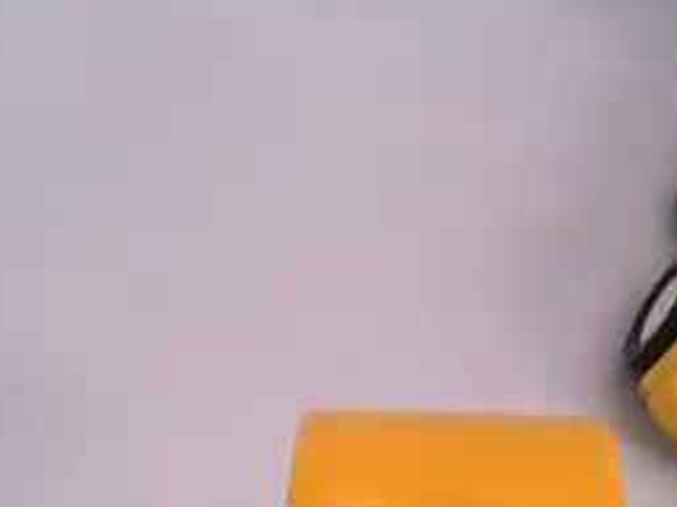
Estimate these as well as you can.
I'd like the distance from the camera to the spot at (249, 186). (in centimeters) Approximately 20.5 centimeters.
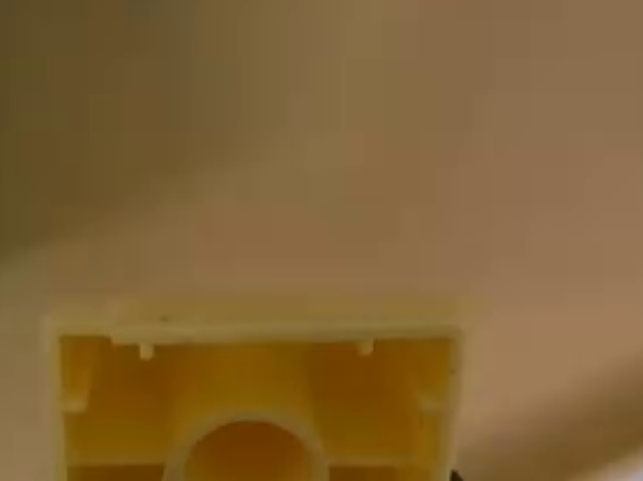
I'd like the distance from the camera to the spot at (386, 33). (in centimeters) Approximately 12.6 centimeters.
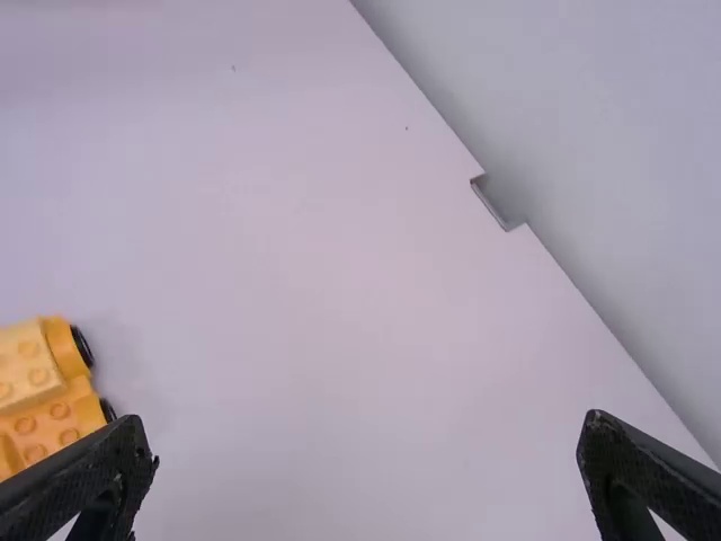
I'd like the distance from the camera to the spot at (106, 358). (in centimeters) Approximately 27.2 centimeters.
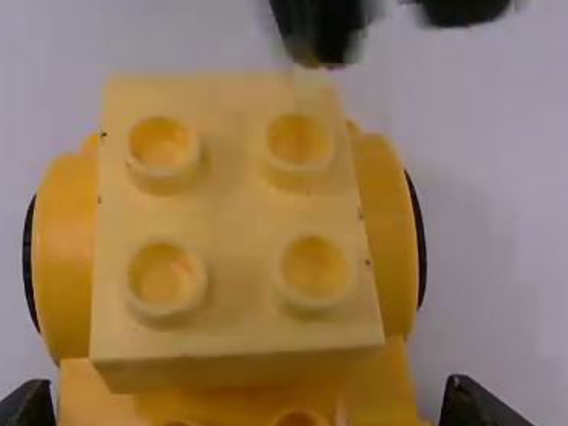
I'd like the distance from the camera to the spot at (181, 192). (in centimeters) Approximately 7.7 centimeters.
